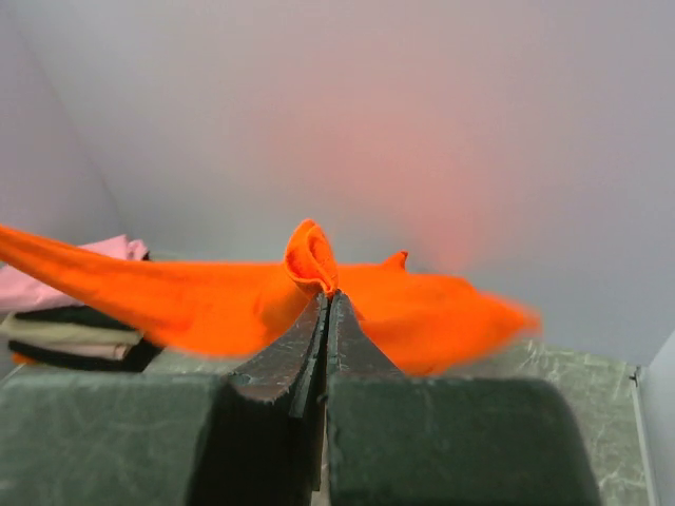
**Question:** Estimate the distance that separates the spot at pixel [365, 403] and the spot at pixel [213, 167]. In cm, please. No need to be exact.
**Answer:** Estimated: 84 cm.

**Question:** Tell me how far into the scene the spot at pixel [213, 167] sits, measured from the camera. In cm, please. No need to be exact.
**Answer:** Its depth is about 81 cm.

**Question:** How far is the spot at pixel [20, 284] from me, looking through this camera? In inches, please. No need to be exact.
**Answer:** Approximately 28 in.

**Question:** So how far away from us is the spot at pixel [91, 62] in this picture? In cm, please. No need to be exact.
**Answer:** I'd estimate 76 cm.

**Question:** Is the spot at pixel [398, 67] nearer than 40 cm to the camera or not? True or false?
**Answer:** false

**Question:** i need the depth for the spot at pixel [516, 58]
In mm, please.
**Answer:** The depth is 515 mm.

